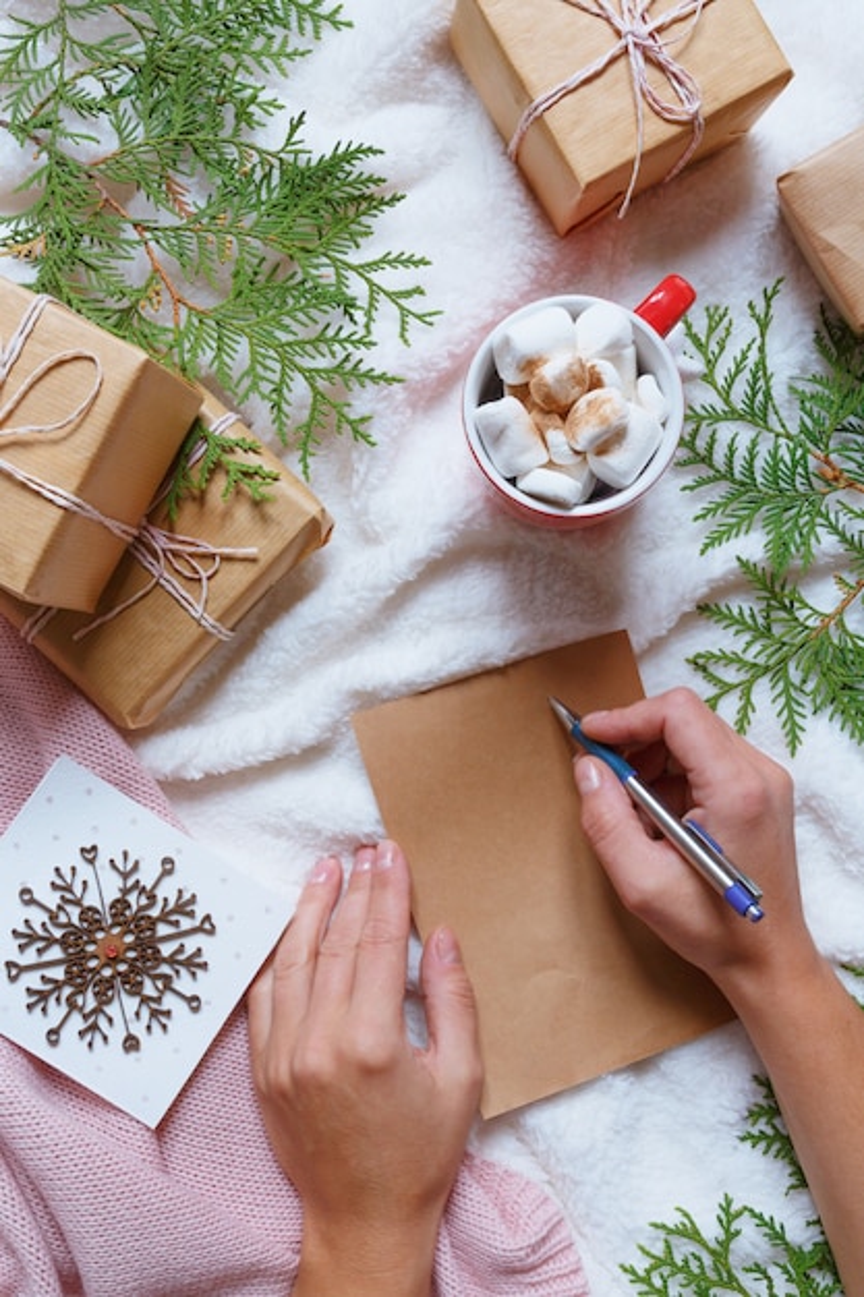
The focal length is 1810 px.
**Question:** Guess how far the pen clip is from the lens. Answer in centimeters. Leave out the unit.
**Answer:** 79.0

**Question:** Judging by the image, how wide do you think the blue pen is in centimeters? Leave out the unit.
**Answer:** 1.0

**Question:** please estimate depth for the blue pen
Answer in centimeters. Leave out the unit.
**Answer:** 79.0

**Question:** Report the longest visible dimension of the pen clip. Answer in centimeters. Leave out the unit.
**Answer:** 4.7

**Question:** Looking at this picture, how long is the marshmallow near x=531, y=342 in centimeters? Leave out the unit.
**Answer:** 3.8

